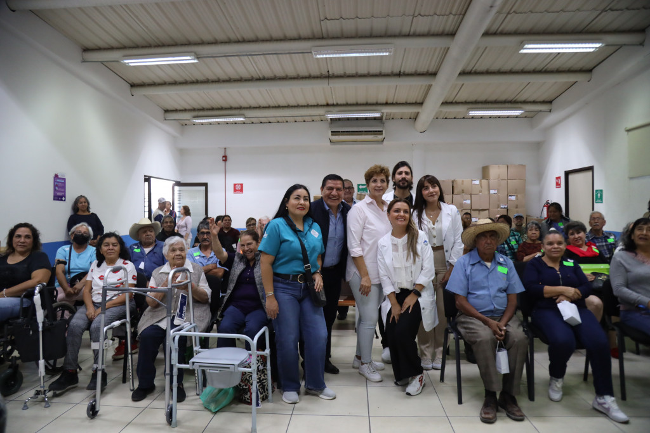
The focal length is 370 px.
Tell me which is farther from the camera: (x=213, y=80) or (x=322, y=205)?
(x=213, y=80)

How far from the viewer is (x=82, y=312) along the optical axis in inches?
124

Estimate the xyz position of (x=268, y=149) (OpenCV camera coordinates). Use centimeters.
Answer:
(-156, -184, 1011)

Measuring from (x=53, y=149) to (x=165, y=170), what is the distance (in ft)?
13.0

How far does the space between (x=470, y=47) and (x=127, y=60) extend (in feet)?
16.9

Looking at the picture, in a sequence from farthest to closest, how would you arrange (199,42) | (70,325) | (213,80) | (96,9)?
(213,80) > (199,42) > (96,9) > (70,325)

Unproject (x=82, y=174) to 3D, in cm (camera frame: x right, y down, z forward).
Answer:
(-392, -68, 598)

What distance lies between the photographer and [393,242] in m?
2.88

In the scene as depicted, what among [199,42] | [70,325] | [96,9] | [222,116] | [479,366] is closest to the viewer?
[479,366]

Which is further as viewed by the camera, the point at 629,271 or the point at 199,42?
the point at 199,42

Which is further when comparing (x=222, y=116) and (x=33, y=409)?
(x=222, y=116)

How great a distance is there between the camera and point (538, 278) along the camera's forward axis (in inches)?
113

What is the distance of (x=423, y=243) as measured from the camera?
2889 millimetres

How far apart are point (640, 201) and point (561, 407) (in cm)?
462

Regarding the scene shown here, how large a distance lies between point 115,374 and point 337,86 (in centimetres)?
603

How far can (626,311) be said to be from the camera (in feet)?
9.38

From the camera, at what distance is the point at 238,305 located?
9.95ft

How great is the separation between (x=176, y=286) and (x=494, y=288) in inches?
91.2

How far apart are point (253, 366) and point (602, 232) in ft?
16.0

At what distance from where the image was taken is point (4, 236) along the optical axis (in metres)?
4.47

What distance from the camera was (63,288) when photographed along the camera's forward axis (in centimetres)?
367

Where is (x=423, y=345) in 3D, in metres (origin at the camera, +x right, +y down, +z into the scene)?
(0.88, 1.16, 3.31)

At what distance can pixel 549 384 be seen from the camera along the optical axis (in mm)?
2816
